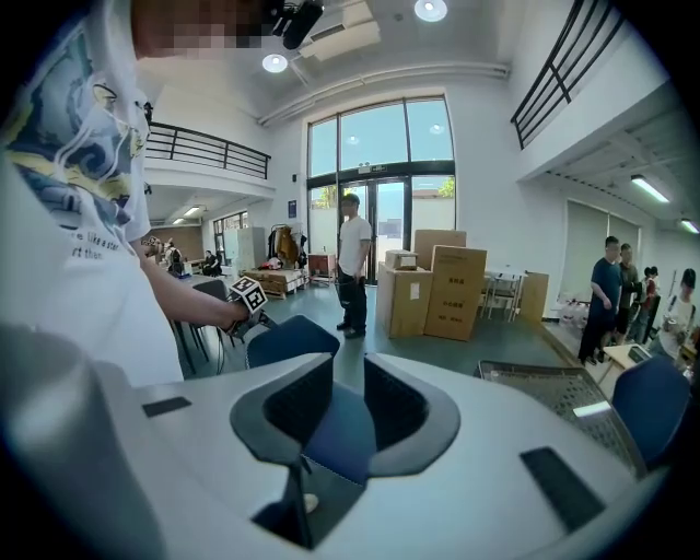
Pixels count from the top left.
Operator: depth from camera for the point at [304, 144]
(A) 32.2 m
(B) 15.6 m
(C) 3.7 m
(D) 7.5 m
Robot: C
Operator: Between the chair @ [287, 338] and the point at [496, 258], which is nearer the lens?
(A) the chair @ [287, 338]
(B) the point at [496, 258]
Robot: A
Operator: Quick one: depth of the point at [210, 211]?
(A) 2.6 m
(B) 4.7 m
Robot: B
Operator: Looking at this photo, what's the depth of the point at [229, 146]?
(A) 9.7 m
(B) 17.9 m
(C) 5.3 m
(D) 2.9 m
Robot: D
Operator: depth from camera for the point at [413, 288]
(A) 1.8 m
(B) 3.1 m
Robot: A
